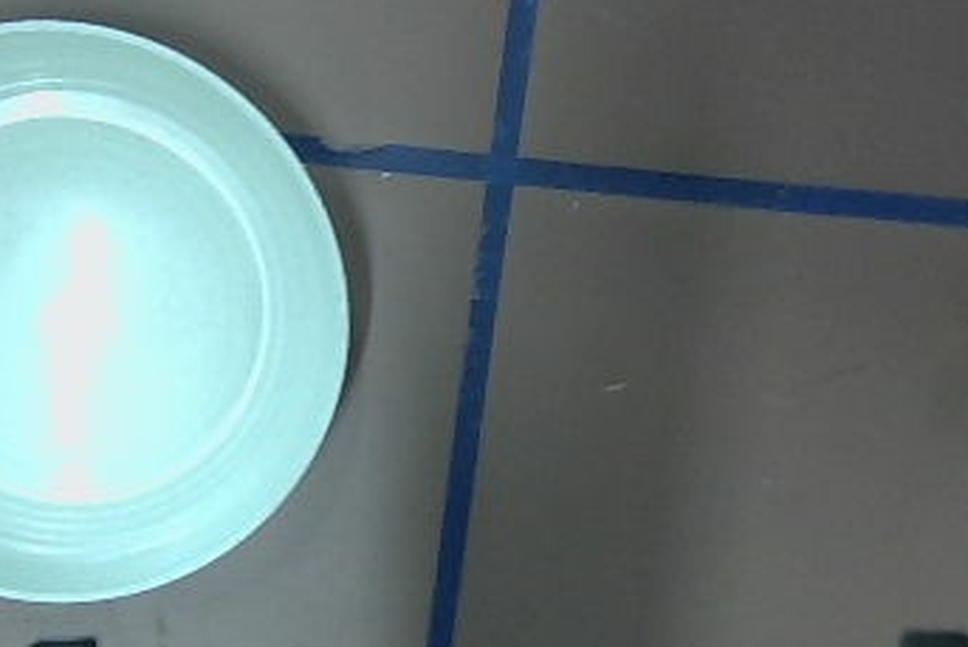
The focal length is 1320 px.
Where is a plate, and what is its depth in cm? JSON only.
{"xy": [55, 278], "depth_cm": 46.1}
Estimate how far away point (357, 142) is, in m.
0.46
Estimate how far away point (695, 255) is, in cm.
47.0
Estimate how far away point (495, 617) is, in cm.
49.4
